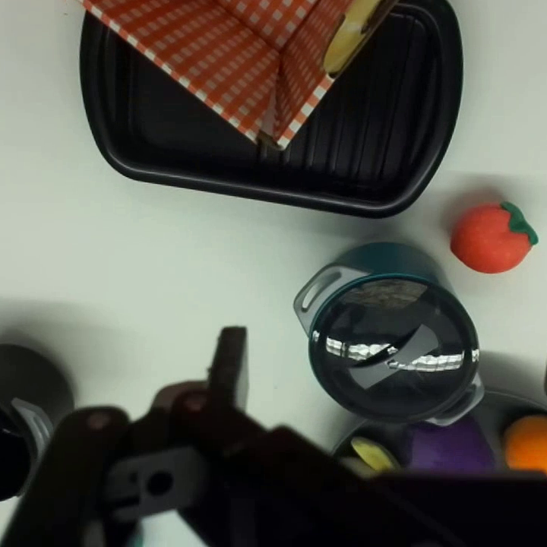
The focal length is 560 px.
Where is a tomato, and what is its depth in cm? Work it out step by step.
Location: (490, 238)
Opposite edges: (465, 264), (519, 209)
Apparent span = √((519 - 465)² + (264 - 209)²) = 77 px
True span ≈ 5.2 cm
Depth = focal length · true span / apparent span = 560 · 5.2 / 77 = 37.8 cm
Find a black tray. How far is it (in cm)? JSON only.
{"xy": [255, 191], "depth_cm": 40.8}
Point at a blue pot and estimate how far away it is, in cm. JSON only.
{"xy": [387, 258], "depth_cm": 39.3}
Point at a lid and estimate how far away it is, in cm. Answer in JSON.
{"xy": [357, 395], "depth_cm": 39.0}
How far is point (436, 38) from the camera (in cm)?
36.2
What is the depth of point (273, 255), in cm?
45.5
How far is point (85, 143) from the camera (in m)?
0.434
